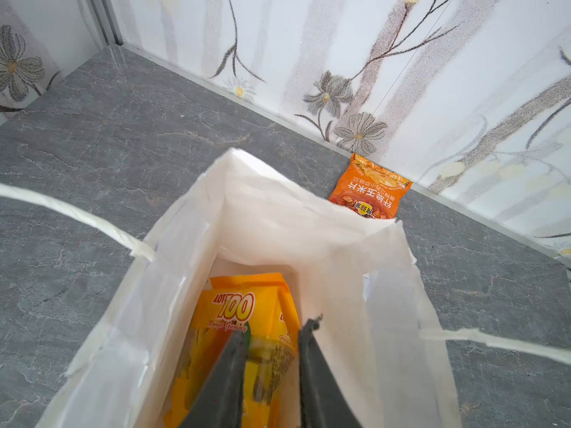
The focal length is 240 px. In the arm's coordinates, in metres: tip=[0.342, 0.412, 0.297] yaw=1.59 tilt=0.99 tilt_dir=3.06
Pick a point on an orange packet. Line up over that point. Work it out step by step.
Orange packet: at (370, 189)
Where the gripper would land: (236, 349)
Gap right in the image ≈ 0.237 m
Gap up in the image ≈ 0.250 m
Image right, in the arm's axes = (cos(yaw), sin(yaw)) = (cos(1.59), sin(1.59)) = (-0.019, 1.000)
Image up, in the arm's axes = (-sin(yaw), cos(yaw)) = (-1.000, -0.019)
Move = gap right × image right + gap up × image up = 0.237 × (-0.019, 1.000) + 0.250 × (-1.000, -0.019) = (-0.255, 0.232) m
Target = tip + move = (0.342, 0.412) + (-0.255, 0.232) = (0.087, 0.644) m
Length of the move = √((-0.255)² + 0.232²) = 0.345 m
Lined up already (within 0.02 m)? 0.345 ≥ 0.02, so no
